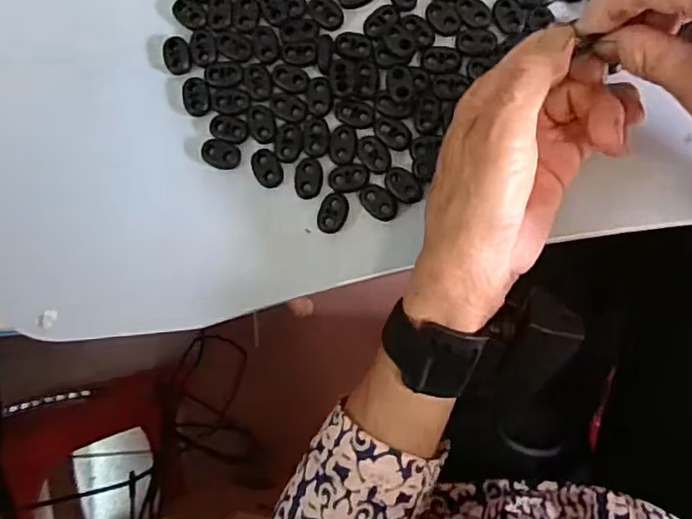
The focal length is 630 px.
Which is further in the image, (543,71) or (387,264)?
(387,264)

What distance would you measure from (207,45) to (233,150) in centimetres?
6.4

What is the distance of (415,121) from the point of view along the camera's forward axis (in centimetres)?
33.3

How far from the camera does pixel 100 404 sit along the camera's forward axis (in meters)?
0.846

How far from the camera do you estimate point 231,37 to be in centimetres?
35.8

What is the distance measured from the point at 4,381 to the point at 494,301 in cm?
59.1

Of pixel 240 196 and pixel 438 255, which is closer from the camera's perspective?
pixel 438 255

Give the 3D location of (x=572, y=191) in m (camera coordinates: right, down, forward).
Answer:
(0.118, -0.035, 0.317)

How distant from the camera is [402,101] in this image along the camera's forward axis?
0.331 meters

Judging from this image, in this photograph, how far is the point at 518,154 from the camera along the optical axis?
0.847 feet

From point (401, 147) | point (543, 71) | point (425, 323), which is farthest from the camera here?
point (401, 147)

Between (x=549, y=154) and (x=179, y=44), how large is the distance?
0.700 feet

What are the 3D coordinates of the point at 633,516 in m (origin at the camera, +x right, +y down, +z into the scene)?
(0.169, 0.150, 0.361)

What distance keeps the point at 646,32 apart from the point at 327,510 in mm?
260

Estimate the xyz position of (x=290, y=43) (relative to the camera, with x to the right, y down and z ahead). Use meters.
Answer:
(-0.030, -0.121, 0.352)

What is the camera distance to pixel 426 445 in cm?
31.3

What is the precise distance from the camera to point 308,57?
1.146 ft

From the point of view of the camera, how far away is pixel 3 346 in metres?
0.675

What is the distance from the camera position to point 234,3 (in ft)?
1.177

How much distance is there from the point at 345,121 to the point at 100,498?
1.012m

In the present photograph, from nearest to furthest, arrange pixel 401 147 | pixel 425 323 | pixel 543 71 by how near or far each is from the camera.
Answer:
1. pixel 543 71
2. pixel 425 323
3. pixel 401 147

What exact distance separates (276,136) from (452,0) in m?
0.121

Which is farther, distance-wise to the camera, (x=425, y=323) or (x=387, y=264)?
(x=387, y=264)
